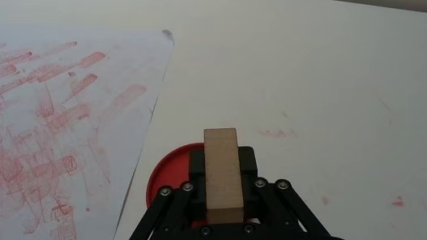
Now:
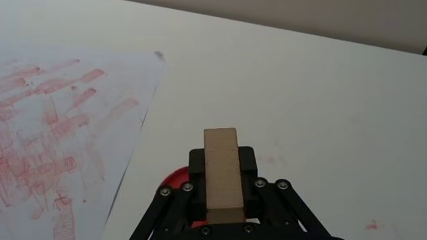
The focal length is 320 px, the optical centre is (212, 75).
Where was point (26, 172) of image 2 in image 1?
[18, 175]
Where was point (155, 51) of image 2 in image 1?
[162, 30]
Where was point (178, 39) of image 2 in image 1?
[188, 15]
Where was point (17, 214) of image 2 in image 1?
[9, 227]
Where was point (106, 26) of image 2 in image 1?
[106, 2]
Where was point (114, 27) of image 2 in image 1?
[115, 3]
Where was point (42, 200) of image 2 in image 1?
[38, 209]
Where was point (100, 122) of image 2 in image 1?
[102, 113]
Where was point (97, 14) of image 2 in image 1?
out of view
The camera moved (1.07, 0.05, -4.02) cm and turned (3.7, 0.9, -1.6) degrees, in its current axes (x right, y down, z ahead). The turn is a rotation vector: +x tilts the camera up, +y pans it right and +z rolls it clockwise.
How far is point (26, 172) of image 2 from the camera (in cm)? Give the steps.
In image 1: (18, 175)
Lens distortion: small
Without the rotation = (18, 175) rotated by (-3.7, -0.9, 1.6) degrees = (4, 194)
Disparity in x = 4 − 26 = -22 px
Pixels from centre = 4 − 212 = -208 px
Depth = (focal length × move right − pixels from centre × move ahead) ÷ disparity = (320 × 1.07 − (-208) × (-4.02)) ÷ (-22) = (342.4 − 836.16) ÷ (-22) = -493.76 ÷ (-22) = 22.4 cm
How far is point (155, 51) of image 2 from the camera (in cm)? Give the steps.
In image 1: (162, 30)
Lens distortion: small
Without the rotation = (162, 30) rotated by (-3.7, -0.9, 1.6) degrees = (158, 49)
Disparity in x = 158 − 155 = 3 px, too small to triangulate
Depth by eye ≈ 33.5 cm
